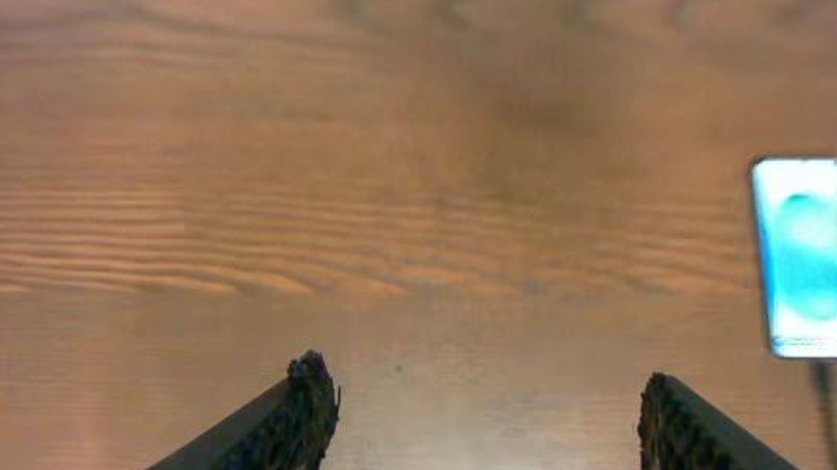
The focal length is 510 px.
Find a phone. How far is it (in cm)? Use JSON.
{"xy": [815, 284], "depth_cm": 38.9}
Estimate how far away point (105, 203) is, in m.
0.40
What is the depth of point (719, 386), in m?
0.38
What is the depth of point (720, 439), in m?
0.07
